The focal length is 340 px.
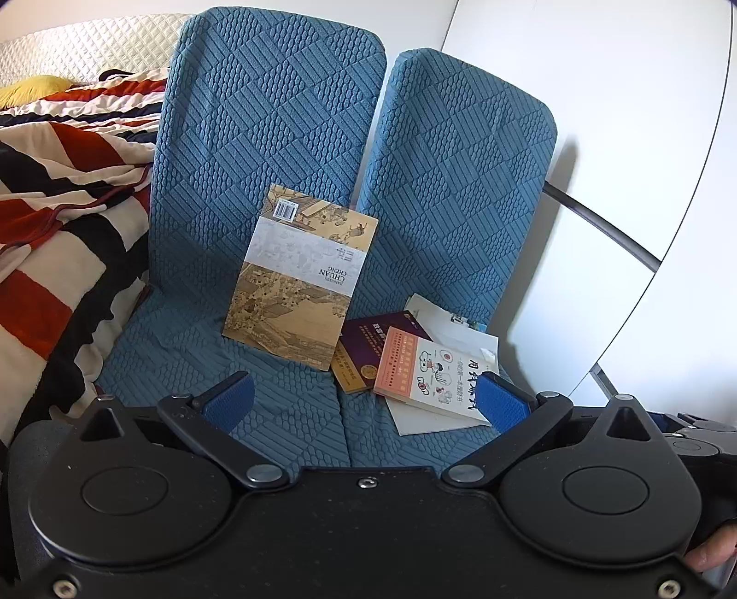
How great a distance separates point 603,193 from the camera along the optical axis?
22.31 inches

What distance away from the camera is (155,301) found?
541 mm

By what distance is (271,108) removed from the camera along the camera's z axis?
0.495m

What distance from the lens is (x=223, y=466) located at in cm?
6.2

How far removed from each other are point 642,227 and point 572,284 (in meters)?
0.201

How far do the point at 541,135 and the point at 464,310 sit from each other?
16.62 inches

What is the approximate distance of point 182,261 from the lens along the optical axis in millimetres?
572

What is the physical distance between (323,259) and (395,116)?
0.869ft

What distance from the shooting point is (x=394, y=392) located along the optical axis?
53.1 cm

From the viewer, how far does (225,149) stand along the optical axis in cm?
50.9

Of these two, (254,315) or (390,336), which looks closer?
(254,315)

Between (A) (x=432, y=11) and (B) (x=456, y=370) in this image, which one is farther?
(A) (x=432, y=11)

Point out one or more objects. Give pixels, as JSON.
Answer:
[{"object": "striped blanket", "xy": [55, 221]}]

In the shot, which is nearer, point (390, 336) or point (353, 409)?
point (353, 409)

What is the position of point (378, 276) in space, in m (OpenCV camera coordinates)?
(0.022, -0.032, 0.670)

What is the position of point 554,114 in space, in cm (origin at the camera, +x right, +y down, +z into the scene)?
(45.3, -43.4, 67.4)

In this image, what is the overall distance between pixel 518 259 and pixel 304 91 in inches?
23.87

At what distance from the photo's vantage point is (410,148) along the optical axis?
0.550 metres
